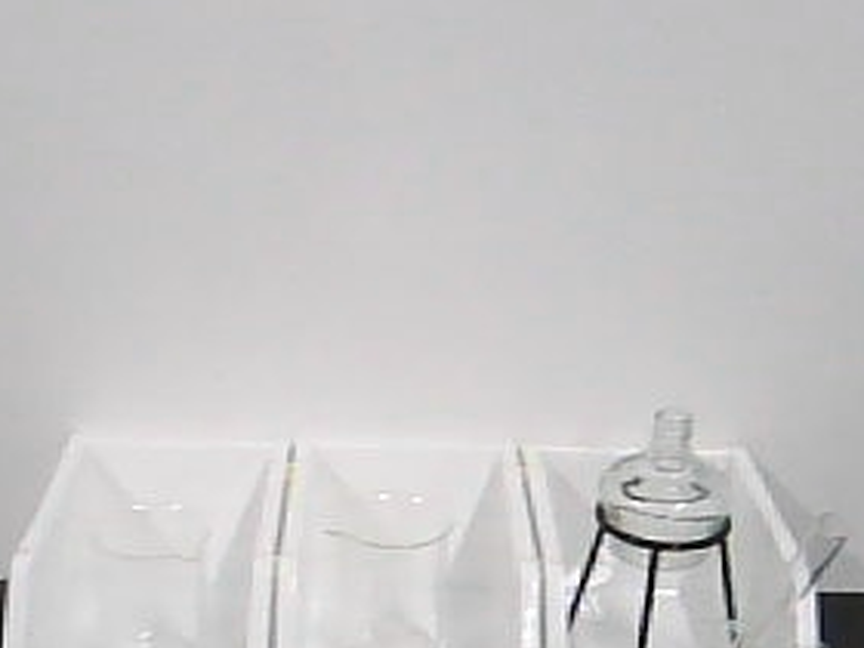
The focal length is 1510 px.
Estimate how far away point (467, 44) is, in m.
0.950
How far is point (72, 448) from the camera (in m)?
1.071
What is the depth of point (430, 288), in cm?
101.4
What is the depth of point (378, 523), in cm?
105.3
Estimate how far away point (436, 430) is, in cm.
105.3
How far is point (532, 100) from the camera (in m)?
0.960
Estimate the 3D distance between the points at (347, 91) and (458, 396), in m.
0.219
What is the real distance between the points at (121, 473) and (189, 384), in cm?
7.9
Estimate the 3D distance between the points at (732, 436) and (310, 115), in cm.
36.0
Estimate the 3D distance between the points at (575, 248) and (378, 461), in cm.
19.9
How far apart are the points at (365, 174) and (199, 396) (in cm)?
19.3
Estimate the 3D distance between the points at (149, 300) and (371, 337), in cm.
15.3
